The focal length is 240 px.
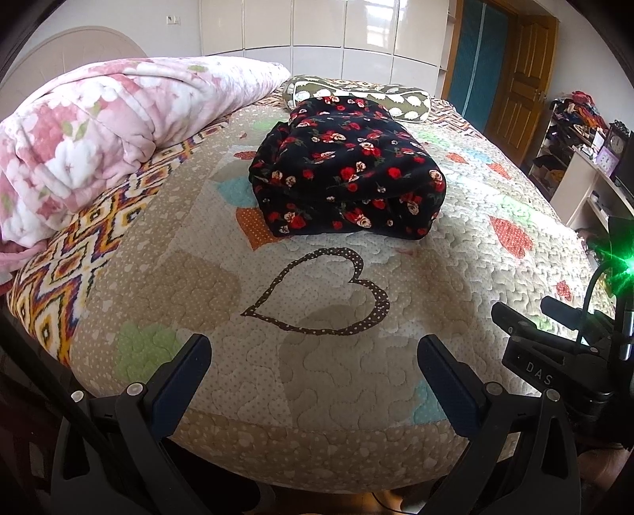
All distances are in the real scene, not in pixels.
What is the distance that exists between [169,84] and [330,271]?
542 millimetres

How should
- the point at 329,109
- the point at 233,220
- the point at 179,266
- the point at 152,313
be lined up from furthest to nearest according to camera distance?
the point at 329,109
the point at 233,220
the point at 179,266
the point at 152,313

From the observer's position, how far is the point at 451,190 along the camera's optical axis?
0.369m

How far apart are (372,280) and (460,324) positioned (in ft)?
0.337

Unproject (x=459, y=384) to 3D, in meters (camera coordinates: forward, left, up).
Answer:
(0.068, -0.051, -0.042)

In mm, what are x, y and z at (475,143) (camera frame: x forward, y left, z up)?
(592, -521, 397)

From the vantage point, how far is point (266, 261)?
10.05 inches

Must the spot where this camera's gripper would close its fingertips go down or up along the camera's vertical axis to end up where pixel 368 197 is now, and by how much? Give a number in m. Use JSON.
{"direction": "up", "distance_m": 0.104}

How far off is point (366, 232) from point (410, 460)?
0.818 feet

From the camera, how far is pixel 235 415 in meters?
0.155

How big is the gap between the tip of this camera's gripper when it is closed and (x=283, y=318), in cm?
8.6

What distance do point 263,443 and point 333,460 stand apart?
0.181 ft

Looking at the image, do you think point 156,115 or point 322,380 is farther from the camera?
point 156,115

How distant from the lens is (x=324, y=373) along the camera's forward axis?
7.03 inches

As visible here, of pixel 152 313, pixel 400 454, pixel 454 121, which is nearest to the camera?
pixel 400 454

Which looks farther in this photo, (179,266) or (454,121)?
(454,121)

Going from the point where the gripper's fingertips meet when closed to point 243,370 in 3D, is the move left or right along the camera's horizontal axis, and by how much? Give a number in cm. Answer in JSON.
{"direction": "left", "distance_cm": 5.6}

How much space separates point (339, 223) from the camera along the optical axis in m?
0.264

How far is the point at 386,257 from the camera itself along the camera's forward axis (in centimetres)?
26.3

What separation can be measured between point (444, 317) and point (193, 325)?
0.236 meters

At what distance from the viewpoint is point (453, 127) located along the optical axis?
0.699 metres

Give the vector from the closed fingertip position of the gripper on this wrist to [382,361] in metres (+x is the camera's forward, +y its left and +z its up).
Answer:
(0.055, -0.056, -0.045)

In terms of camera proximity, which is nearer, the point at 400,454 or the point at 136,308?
the point at 400,454

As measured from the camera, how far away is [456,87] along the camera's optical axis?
81.44 inches

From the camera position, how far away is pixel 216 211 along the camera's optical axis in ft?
1.012

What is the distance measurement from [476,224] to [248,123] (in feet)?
1.921

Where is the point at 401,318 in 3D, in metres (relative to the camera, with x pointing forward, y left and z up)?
(0.212, -0.080, -0.049)
